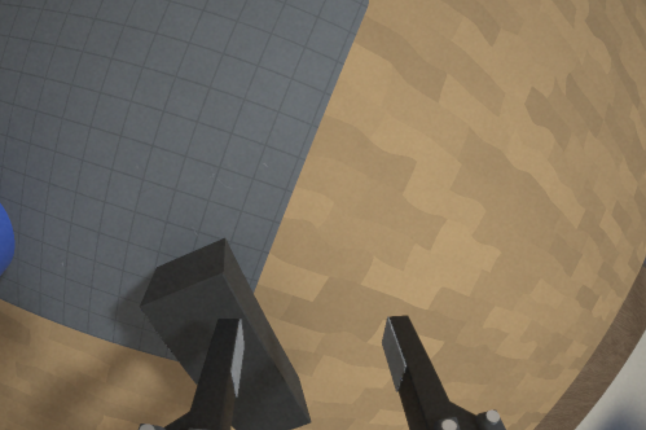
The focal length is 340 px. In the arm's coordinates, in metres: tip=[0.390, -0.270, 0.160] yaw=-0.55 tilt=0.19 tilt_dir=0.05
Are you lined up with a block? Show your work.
Block: at (189, 328)
Going straight down, the gripper lands at: (289, 265)
Error right in the image ≈ -0.051 m
Error up in the image ≈ -0.008 m
Image right, in the arm's axes = (cos(yaw), sin(yaw)) = (cos(-0.55), sin(-0.55)) = (0.853, -0.523)
Image up, in the arm's axes = (-sin(yaw), cos(yaw)) = (0.523, 0.853)
Move = error right · image right + error up · image up = -0.051 · (0.853, -0.523) + (-0.008) · (0.523, 0.853) = (-0.048, 0.020) m
Target = tip + move = (0.390, -0.270) + (-0.048, 0.020) = (0.342, -0.250) m
Distance to move = √((-0.048)² + 0.020²) = 0.052 m
Lined up (within 0.02 m)? 0.052 ≥ 0.02, so no
